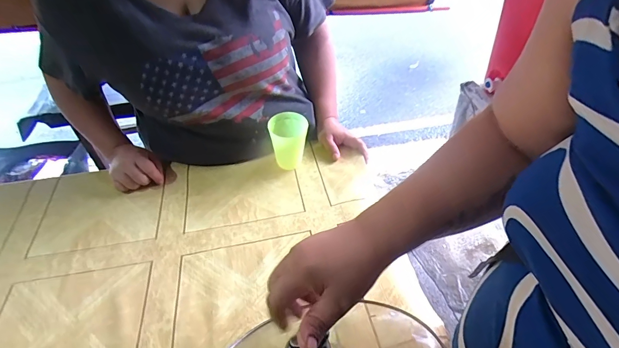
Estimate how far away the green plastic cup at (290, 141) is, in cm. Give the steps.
Endpoints: (288, 111), (287, 170)
Physical size ≈ 11.5 cm
Size in the image = √((288 - 287)² + (170 - 111)²) = 59 px
Focal length ≈ 360 px
Distance from the camera = focal length × physical size / size in the image = 360 × 11.5 / 59 = 70.2 cm
